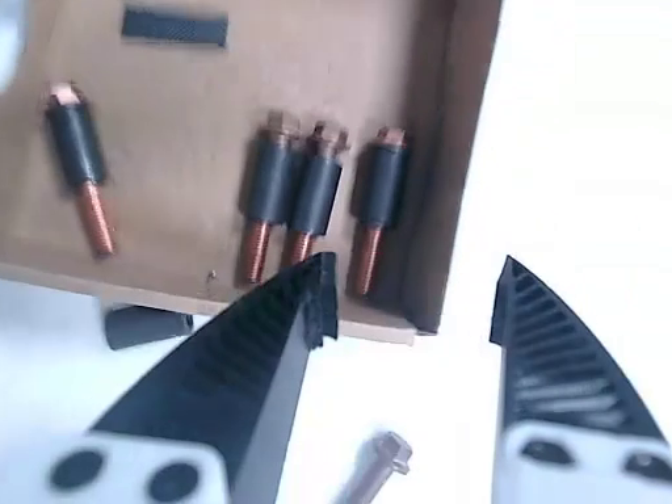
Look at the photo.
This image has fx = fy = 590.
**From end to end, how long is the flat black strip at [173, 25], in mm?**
It comes to about 47 mm.

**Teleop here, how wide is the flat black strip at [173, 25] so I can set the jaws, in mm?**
That'd be about 16 mm.

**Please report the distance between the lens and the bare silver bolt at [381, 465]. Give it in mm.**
It's about 252 mm away.

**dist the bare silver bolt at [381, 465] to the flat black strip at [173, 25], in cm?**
Straight line: 22 cm.

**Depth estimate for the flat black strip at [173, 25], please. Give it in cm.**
It's 27 cm away.

